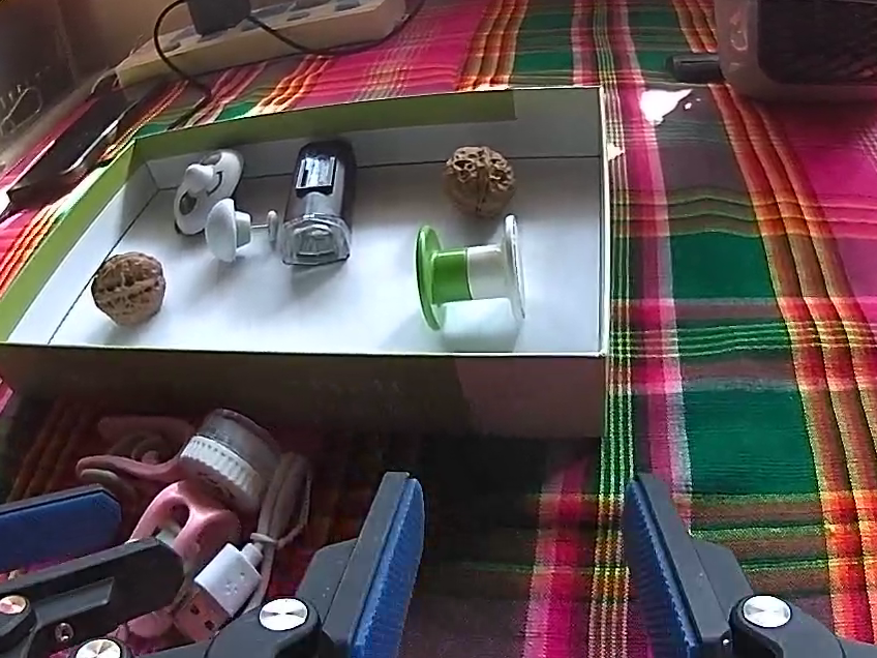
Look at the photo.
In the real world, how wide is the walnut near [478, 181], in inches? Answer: Something like 1.0in.
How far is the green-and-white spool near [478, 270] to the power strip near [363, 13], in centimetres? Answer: Around 31.7cm, point to point.
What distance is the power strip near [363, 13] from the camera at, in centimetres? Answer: 40.9cm from the camera.
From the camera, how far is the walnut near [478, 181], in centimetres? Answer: 23.3cm.
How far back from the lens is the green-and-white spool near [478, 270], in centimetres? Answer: 19.3cm, roughly.
